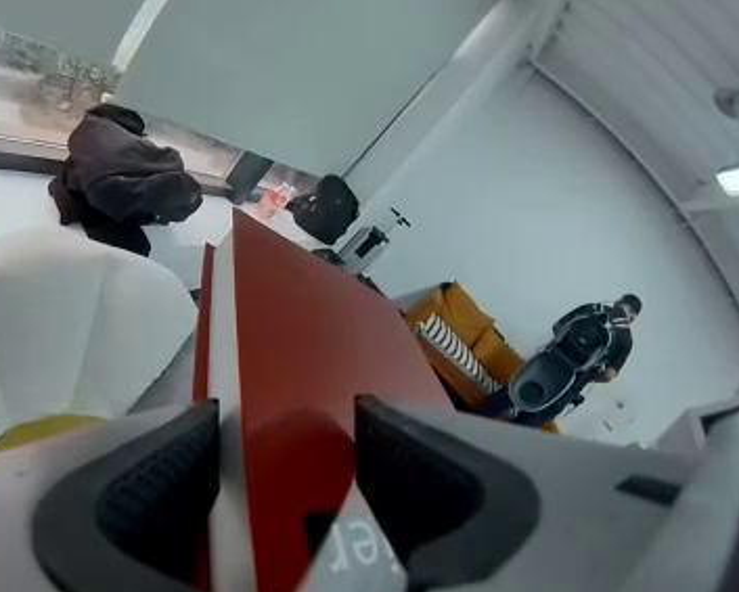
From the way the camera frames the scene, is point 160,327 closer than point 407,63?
Yes

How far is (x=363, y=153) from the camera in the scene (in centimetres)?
206.0

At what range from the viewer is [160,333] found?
0.567 metres

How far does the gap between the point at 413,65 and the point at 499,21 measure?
2.954 feet

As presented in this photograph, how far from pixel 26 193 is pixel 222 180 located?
90.2 centimetres

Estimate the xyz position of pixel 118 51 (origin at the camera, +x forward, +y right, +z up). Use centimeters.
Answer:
(39.7, -49.9, 51.7)

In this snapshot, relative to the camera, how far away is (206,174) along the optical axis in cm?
118.8

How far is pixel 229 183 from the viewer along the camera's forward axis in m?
1.291

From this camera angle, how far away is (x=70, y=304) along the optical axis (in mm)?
410

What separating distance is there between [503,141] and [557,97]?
0.717 m

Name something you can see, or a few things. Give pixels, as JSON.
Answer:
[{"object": "red book", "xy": [304, 402]}]

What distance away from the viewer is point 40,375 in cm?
38.1

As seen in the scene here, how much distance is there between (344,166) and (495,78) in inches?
57.83

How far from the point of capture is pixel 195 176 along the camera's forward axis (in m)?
1.109

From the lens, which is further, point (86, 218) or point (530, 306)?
point (530, 306)

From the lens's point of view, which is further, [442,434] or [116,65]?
[116,65]

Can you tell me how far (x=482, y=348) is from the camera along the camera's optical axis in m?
2.902

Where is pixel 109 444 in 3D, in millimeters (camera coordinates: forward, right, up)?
(53, -55, -36)
